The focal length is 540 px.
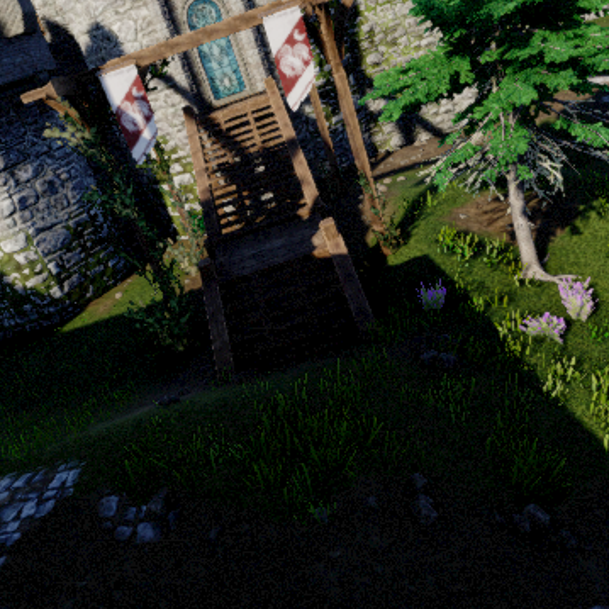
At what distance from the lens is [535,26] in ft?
33.6

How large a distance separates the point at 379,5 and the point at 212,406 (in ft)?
68.7

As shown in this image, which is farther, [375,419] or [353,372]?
[353,372]

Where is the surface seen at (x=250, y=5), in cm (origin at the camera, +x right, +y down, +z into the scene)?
(-207, -1139, 1931)

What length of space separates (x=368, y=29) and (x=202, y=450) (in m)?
21.2

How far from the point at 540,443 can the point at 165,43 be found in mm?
10301

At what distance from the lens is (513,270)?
1269cm

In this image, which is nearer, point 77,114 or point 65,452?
point 65,452

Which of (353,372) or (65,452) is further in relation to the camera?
(353,372)

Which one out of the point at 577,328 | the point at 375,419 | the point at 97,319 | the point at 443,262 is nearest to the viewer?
the point at 375,419

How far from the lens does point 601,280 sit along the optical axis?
38.6 ft

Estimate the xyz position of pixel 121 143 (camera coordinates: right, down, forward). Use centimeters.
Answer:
(-816, -720, 2281)

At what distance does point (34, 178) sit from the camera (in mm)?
18318

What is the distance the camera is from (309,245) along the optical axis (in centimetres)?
1313

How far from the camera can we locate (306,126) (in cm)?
2174

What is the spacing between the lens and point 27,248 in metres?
18.6

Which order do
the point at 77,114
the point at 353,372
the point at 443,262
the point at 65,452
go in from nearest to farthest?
the point at 65,452, the point at 353,372, the point at 77,114, the point at 443,262

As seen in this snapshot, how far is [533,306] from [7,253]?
16866 millimetres

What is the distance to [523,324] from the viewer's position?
10.7 meters

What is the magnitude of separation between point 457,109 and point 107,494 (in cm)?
2243

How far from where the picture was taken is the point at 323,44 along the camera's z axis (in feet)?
38.2

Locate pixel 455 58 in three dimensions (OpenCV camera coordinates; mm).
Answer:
(2822, -4674, 9998)

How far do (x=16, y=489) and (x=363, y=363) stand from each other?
17.9ft
